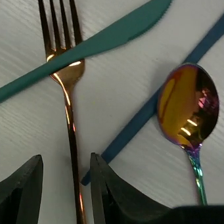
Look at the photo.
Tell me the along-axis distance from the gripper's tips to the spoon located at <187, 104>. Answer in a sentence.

Measured along the approach axis, the fingertips are short of the spoon located at <187, 104> by 1.7 cm.

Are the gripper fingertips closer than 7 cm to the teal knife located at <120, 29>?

No

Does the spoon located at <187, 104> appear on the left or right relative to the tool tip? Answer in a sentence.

From the hand's current position, the spoon located at <187, 104> is to the right.

